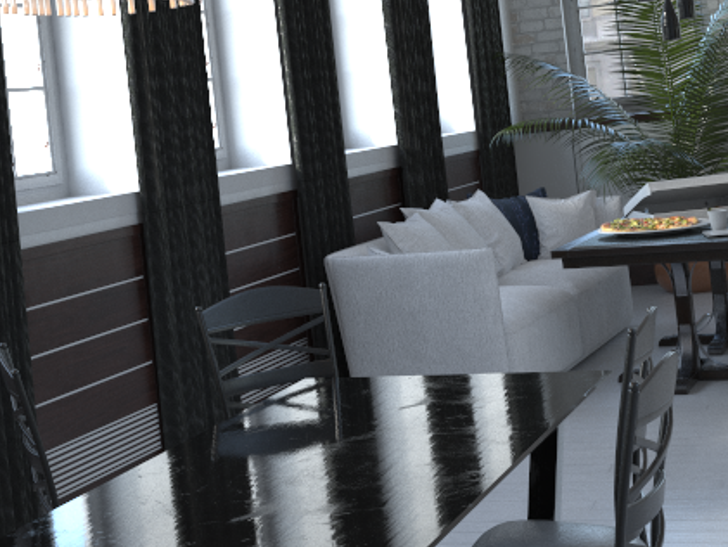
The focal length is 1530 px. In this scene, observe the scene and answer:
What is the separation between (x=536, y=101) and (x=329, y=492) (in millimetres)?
8681

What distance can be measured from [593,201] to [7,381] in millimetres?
6039

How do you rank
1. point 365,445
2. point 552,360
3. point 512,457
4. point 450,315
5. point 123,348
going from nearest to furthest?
point 512,457 → point 365,445 → point 123,348 → point 450,315 → point 552,360

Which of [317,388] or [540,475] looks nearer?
[540,475]

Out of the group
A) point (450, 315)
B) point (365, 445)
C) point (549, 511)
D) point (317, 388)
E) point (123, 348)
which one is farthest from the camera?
point (450, 315)

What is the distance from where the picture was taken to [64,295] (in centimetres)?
571

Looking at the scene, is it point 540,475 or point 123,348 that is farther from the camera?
point 123,348

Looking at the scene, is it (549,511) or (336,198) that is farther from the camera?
(336,198)

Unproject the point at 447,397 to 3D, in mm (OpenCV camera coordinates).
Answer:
(208, 311, 4038)

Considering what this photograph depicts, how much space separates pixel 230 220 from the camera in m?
7.03

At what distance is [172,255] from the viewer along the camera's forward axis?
638cm

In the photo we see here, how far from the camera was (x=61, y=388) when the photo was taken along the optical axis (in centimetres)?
567

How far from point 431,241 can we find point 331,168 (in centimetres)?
63

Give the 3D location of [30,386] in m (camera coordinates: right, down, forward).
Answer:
(-1.17, 0.40, 5.39)

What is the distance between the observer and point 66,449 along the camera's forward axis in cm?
569

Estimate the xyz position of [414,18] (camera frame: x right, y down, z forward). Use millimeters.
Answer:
(309, -1550, 9297)

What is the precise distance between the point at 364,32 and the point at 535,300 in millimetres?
2234

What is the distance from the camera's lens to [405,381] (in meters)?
4.31

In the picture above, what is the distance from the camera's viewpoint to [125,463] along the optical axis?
607 centimetres

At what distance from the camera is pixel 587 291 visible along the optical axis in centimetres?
836

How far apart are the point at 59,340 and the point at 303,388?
1.63 metres

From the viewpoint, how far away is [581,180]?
36.1ft

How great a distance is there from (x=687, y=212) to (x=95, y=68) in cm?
326
